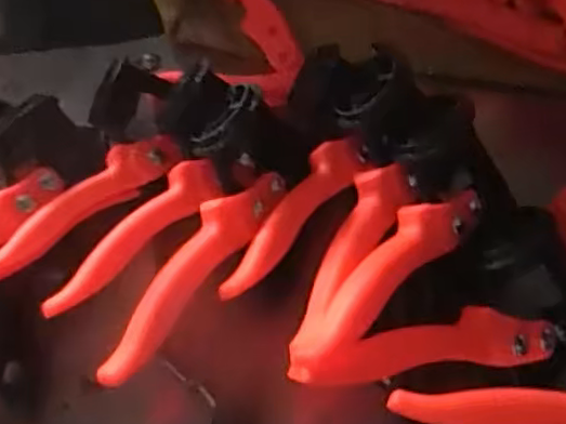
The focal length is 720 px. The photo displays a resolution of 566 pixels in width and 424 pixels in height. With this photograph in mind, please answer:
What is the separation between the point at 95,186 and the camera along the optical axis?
35.2cm

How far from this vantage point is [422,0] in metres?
0.426

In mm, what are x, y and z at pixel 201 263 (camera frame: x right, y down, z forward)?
(-37, 23, 325)

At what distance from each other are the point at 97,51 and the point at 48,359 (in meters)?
0.195

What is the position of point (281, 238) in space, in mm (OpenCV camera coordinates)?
(-1, 12, 330)

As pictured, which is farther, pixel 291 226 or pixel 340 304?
pixel 291 226

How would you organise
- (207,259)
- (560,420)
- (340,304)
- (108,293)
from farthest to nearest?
(108,293) → (207,259) → (340,304) → (560,420)

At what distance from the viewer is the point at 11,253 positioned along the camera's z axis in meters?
0.329

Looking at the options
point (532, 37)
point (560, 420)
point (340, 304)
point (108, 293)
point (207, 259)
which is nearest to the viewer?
point (560, 420)

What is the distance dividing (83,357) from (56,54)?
0.632 feet

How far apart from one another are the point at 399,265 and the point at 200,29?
21.1 cm

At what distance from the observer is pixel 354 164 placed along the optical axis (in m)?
0.359

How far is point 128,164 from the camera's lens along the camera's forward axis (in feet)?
1.188

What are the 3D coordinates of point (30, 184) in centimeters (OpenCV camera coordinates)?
(-12.3, -1.3, 35.0)

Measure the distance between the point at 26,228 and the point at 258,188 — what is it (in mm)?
111

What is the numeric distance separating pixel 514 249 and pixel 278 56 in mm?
177

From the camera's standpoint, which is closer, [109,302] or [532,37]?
[109,302]

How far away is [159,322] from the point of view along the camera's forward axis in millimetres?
315

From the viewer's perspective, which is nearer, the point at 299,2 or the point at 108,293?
the point at 108,293

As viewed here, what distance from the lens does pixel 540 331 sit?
32.6 cm

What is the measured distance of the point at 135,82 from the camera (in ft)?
1.280

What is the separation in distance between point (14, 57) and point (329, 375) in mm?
281

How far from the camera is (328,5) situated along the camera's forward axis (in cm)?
44.3
